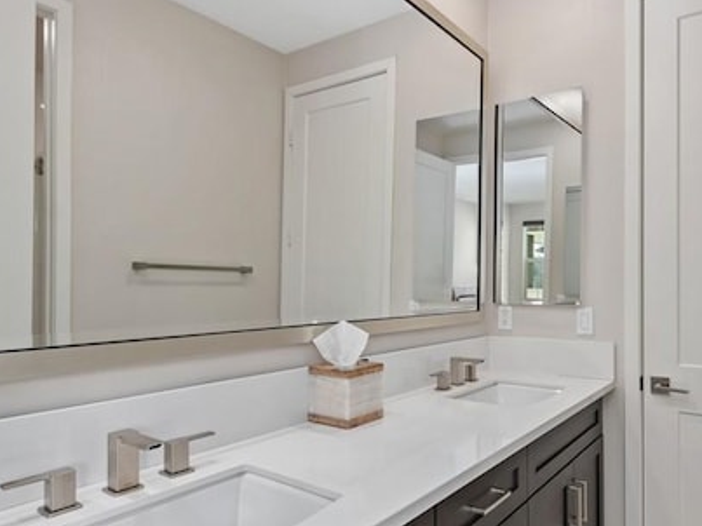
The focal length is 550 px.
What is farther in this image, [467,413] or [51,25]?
[467,413]

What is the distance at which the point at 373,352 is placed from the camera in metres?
1.82

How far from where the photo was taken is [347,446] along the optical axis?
129cm

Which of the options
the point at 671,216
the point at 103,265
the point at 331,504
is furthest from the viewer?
the point at 671,216

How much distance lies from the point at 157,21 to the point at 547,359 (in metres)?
1.80

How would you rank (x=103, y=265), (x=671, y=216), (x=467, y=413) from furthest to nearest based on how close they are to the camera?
(x=671, y=216) → (x=467, y=413) → (x=103, y=265)

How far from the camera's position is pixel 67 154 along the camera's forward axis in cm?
112

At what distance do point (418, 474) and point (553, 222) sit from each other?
57.9 inches

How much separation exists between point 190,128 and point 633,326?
167 cm

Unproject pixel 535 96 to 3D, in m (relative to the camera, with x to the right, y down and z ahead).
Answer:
(0.80, -0.71, 2.29)

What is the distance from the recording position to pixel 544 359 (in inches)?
86.8

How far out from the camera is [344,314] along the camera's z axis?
1.71m

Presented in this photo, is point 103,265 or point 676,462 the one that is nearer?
point 103,265

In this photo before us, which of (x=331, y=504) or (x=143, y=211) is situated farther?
(x=143, y=211)

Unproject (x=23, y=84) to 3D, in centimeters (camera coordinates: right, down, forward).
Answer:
(-57, -31, 107)

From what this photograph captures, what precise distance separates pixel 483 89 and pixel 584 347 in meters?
1.21

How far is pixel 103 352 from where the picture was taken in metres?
1.15

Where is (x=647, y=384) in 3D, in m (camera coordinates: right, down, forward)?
(1.13, 0.46, 1.93)

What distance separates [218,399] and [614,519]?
1643 millimetres

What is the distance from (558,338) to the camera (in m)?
2.18

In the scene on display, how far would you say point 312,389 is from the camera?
1.53 metres

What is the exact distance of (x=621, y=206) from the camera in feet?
6.67

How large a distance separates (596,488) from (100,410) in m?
1.73
